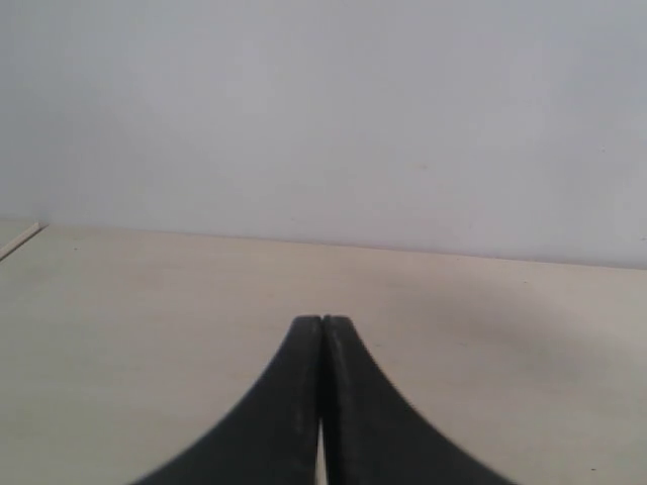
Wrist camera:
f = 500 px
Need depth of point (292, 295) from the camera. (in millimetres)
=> 588 millimetres.
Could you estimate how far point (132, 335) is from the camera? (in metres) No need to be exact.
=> 0.50 metres.
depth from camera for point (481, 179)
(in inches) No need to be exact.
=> 26 inches.
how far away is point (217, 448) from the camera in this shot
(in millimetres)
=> 65 millimetres.
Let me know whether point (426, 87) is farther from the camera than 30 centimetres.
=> Yes.
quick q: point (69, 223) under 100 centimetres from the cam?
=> Yes.
